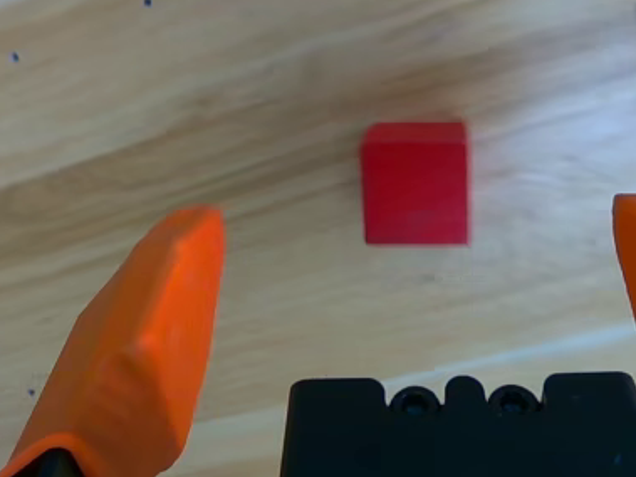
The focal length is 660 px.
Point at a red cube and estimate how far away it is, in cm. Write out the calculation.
Location: (415, 182)
Opposite edges: (361, 183), (470, 183)
Apparent span = 470 - 361 = 109 px
Physical span ~ 3.8 cm
Distance from the camera = focal length * physical span / apparent span = 660 * 3.8 / 109 = 23.0 cm
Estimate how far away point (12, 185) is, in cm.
30.3
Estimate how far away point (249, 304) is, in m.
0.307
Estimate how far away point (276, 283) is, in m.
0.302
